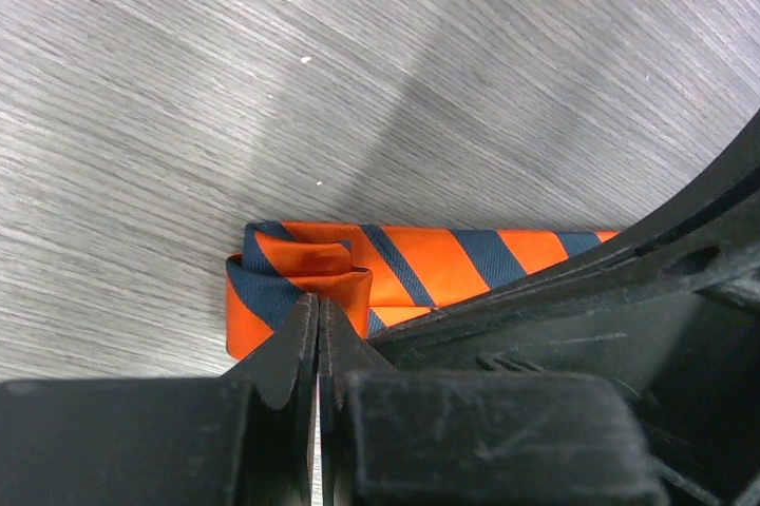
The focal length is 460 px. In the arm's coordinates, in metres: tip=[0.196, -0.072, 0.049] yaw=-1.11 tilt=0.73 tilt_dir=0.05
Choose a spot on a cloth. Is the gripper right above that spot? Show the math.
Cloth: pixel (397, 271)
Spot straight below the gripper: (285, 280)
Error right in the image ≈ 0.045 m
Error up in the image ≈ 0.002 m
Image right, in the arm's axes = (cos(yaw), sin(yaw)) = (cos(-1.11), sin(-1.11)) = (0.445, -0.896)
Image up, in the arm's axes = (-sin(yaw), cos(yaw)) = (0.896, 0.445)
Move = error right * image right + error up * image up = 0.045 * (0.445, -0.896) + 0.002 * (0.896, 0.445) = (0.022, -0.039) m
New position = tip + move = (0.196, -0.072) + (0.022, -0.039) = (0.218, -0.111) m
Distance to move = sqrt(0.022^2 + (-0.039)^2) = 0.045 m
Lined up (within 0.02 m)? 0.045 >= 0.02, so no
